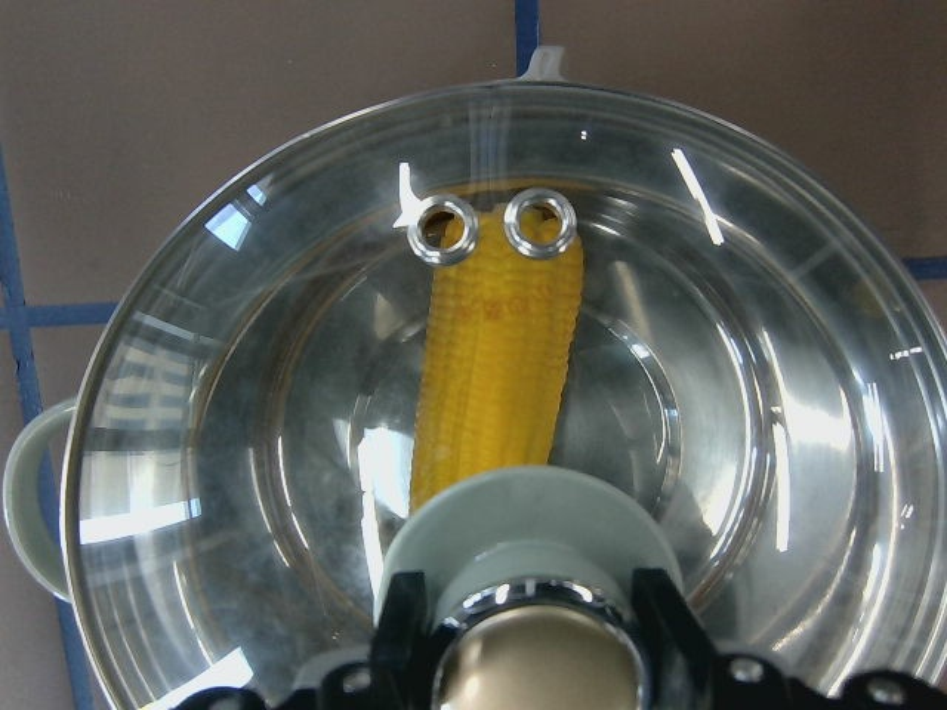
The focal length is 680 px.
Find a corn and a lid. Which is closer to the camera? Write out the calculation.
Corn: at (505, 306), depth ≈ 21.5 cm
Lid: at (755, 376), depth ≈ 25.6 cm
Comparison: 21.5 < 25.6
Closer: corn
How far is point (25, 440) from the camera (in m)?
0.199
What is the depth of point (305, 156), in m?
0.170
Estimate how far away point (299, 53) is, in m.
0.293
